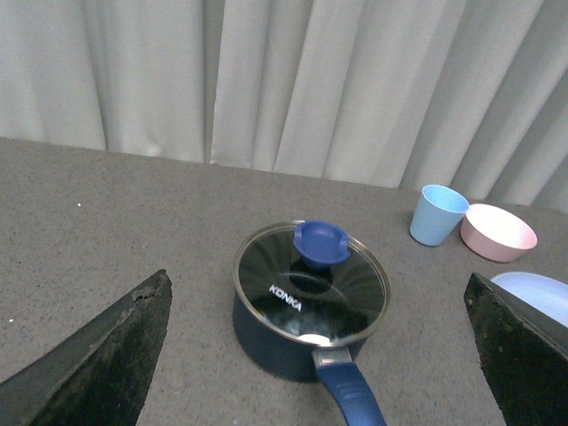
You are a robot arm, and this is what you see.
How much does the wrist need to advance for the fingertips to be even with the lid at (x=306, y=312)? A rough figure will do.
0.16 meters
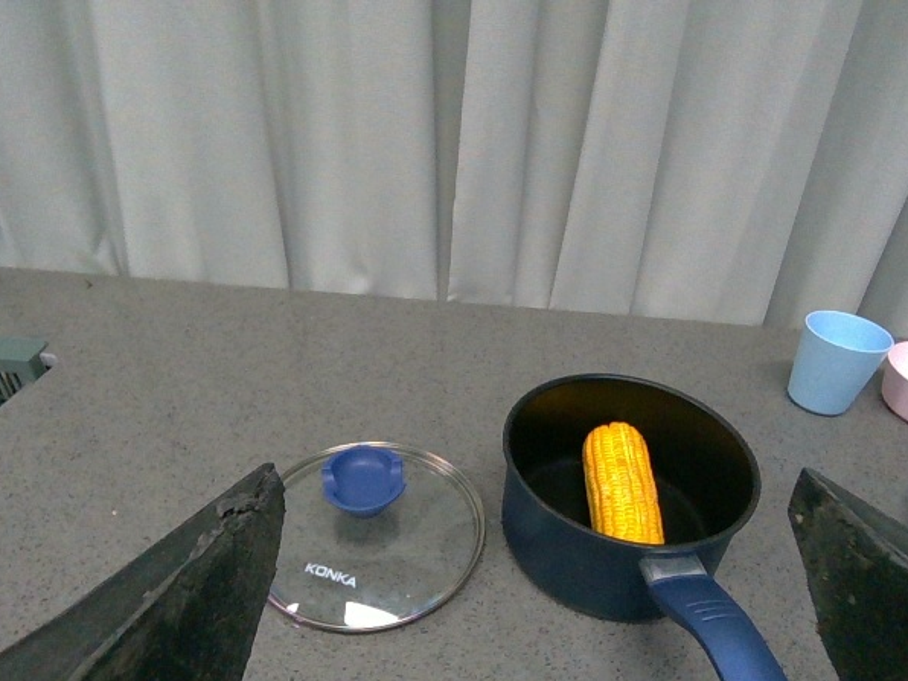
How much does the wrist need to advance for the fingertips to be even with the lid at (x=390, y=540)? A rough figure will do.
0.24 meters
